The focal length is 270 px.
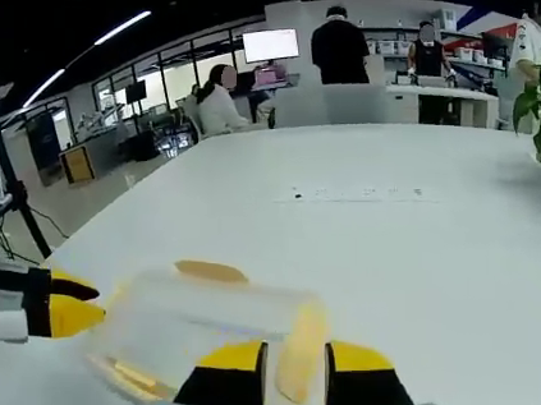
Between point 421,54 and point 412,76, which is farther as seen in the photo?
point 412,76

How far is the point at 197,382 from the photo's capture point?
0.230 feet

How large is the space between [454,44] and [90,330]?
17.712ft

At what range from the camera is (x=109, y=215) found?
548 millimetres

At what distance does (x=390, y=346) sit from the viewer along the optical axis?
7.33 inches

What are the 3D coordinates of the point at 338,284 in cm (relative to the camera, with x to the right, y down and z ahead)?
(7.0, 8.6, 26.6)

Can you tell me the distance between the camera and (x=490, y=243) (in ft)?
0.85

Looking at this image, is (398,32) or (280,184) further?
(398,32)

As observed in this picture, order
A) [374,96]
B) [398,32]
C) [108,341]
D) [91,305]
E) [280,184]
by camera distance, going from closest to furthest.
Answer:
[91,305] < [108,341] < [280,184] < [374,96] < [398,32]

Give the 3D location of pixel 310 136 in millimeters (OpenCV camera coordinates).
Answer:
(128, -218, 856)

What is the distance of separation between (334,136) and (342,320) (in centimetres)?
69.2

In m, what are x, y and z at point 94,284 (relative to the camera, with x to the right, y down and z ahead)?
(-0.265, 0.117, 0.324)

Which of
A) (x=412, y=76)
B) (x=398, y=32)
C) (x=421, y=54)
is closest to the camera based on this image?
(x=421, y=54)

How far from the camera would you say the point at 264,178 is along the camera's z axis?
567 mm

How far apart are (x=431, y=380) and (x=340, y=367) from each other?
143mm

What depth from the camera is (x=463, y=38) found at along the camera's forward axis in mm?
3137

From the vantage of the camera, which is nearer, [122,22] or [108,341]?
[108,341]

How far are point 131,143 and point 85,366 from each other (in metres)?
4.75

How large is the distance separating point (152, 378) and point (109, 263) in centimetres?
24.3

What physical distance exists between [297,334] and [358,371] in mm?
157

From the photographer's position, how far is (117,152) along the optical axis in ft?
13.56

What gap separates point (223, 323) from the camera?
24.3 cm

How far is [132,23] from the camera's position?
3.16 meters
